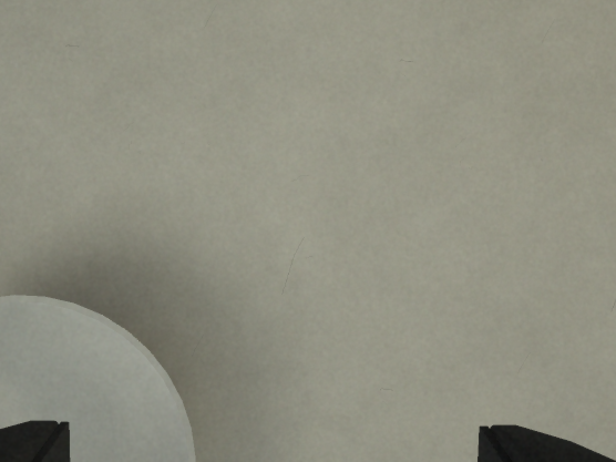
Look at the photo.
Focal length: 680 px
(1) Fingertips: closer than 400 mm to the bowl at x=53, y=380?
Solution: Yes.
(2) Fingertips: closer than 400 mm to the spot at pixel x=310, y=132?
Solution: Yes.
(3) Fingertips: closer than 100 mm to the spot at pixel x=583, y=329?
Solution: No.
